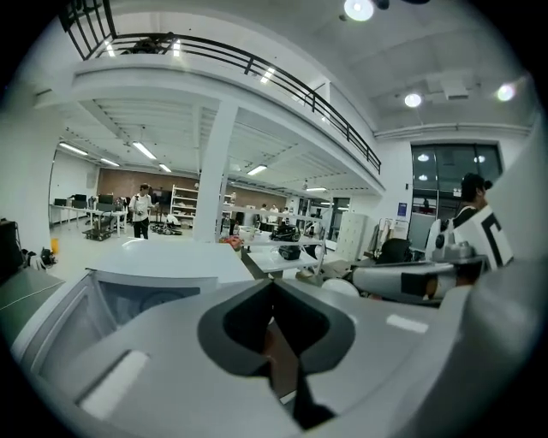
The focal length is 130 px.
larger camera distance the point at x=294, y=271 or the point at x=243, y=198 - The point at x=243, y=198
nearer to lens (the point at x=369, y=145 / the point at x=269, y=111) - The point at x=269, y=111
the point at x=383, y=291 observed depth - 0.08 m
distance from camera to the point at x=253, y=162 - 3.46 m
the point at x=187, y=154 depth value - 3.25 m
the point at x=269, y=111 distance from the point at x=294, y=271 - 2.79 m
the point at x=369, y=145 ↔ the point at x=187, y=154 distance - 5.85 m
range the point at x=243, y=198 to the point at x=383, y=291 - 5.36 m
